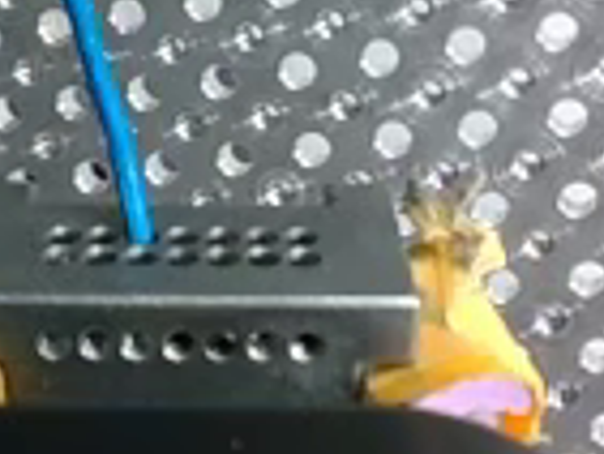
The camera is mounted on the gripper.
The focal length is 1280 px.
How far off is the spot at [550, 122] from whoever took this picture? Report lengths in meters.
0.305
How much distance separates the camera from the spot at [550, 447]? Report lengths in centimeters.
33.3
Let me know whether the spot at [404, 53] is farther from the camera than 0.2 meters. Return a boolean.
true
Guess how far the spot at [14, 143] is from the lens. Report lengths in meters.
0.334
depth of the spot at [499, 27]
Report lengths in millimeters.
299
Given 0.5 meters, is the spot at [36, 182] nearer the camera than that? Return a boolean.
true
